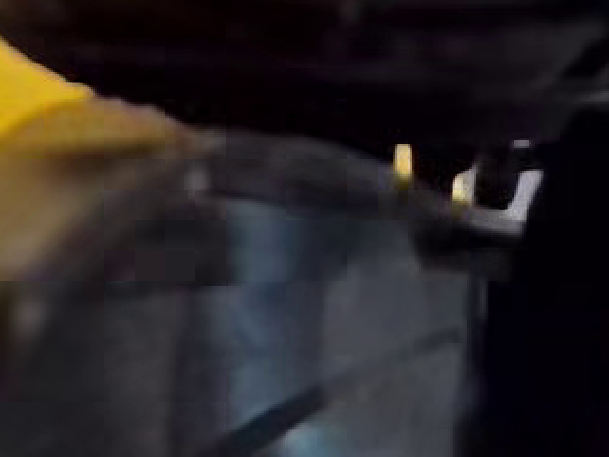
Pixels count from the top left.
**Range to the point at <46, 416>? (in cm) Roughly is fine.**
5

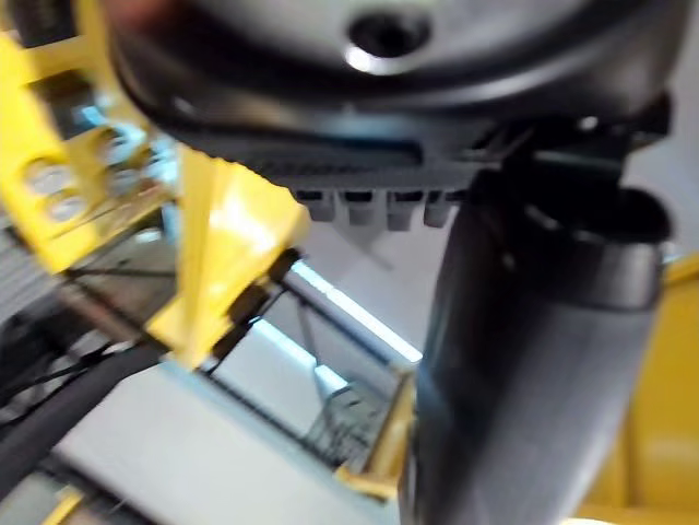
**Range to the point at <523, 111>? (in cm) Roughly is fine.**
5

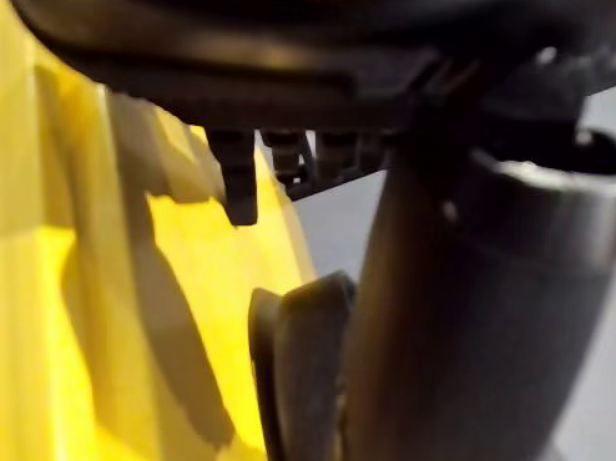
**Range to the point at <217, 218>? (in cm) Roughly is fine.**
15

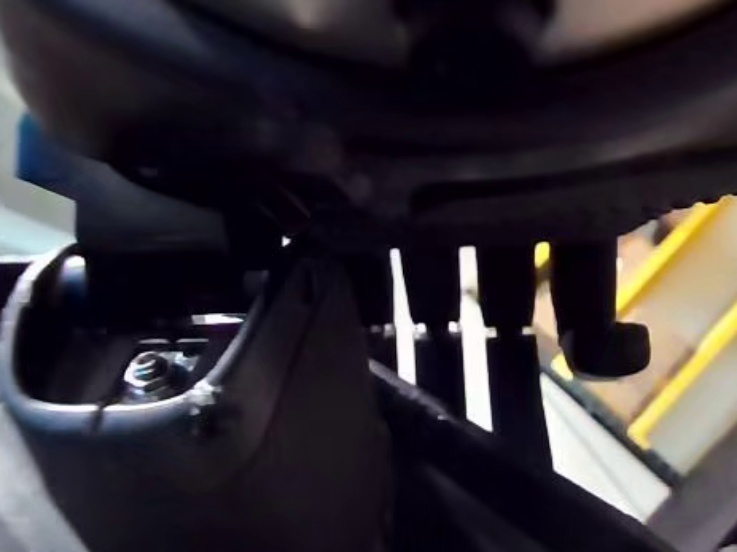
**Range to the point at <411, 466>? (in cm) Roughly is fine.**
8

